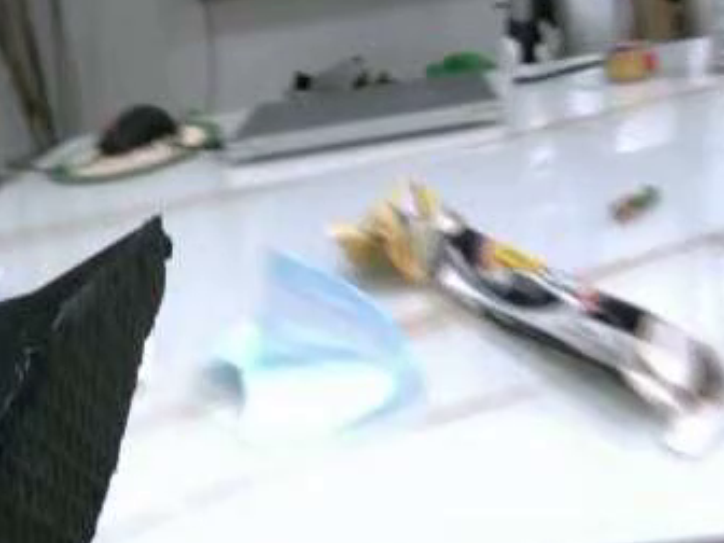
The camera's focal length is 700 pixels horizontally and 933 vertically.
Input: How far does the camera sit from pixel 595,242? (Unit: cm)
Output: About 44.0cm from the camera.
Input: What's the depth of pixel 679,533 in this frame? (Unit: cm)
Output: The depth is 25.0cm.
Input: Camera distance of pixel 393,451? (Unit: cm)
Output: Around 30.6cm.
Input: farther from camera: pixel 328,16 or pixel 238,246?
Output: Pixel 328,16 lies farther out.
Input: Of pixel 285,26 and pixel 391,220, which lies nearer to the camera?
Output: Pixel 391,220, it seems.
